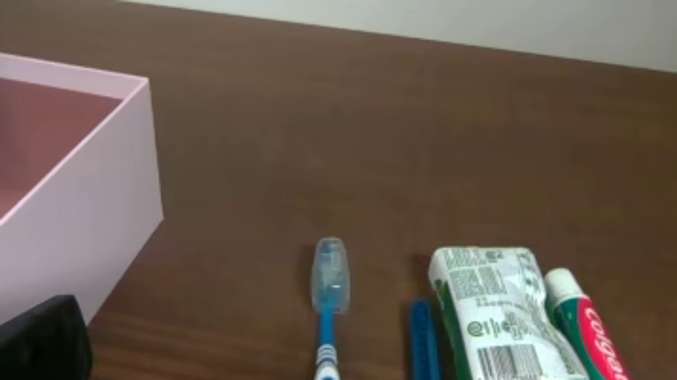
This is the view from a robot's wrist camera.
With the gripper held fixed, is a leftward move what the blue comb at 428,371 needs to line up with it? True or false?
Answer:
true
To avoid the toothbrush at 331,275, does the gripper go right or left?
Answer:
right
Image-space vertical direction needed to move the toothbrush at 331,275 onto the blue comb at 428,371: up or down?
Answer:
down
